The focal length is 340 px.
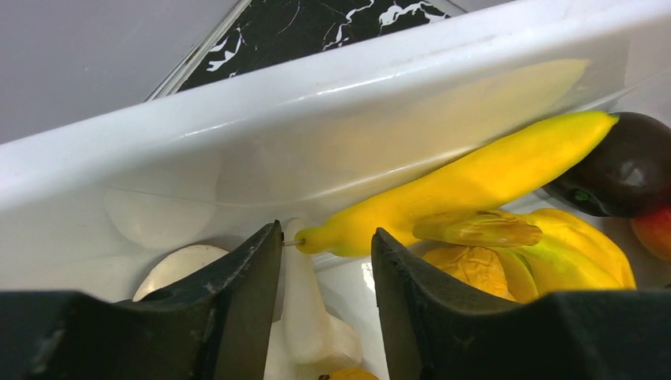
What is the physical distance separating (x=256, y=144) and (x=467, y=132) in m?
0.10

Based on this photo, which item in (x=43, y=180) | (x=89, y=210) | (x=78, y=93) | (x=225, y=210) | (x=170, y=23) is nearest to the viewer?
(x=43, y=180)

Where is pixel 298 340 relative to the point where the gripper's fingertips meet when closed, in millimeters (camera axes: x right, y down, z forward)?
(-14, 59, 30)

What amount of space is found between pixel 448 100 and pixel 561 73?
1.77 inches

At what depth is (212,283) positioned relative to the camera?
0.09 meters

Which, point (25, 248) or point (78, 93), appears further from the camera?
point (78, 93)

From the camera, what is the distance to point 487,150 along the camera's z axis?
0.574 feet

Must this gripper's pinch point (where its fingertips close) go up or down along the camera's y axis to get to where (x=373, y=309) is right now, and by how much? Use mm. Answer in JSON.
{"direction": "down", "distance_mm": 55}

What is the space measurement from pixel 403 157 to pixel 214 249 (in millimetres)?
119

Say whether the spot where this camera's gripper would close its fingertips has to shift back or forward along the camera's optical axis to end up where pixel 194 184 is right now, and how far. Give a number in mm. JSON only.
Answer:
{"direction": "back", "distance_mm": 31}

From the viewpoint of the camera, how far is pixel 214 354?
6.6 cm

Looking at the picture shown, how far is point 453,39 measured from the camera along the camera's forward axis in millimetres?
93

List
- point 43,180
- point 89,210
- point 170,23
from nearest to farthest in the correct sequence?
point 43,180
point 89,210
point 170,23

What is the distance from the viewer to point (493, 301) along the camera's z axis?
7.3 centimetres

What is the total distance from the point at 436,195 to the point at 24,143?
16.3 cm

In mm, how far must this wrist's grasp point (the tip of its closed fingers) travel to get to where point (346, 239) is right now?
35

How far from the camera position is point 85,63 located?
208mm

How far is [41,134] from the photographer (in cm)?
8.9

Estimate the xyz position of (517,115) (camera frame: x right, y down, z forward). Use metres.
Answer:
(0.084, -0.035, 0.152)

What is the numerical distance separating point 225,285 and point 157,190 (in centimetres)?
4.9

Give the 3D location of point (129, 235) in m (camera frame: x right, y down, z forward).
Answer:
(-0.087, 0.018, 0.147)

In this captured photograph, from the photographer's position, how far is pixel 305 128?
0.337 ft

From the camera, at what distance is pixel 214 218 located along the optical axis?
0.548 ft

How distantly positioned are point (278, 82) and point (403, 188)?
11.2cm

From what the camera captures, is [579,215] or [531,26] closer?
[531,26]

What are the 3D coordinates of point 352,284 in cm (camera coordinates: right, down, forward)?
(1.5, 5.9, 22.0)

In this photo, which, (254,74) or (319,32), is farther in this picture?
(319,32)
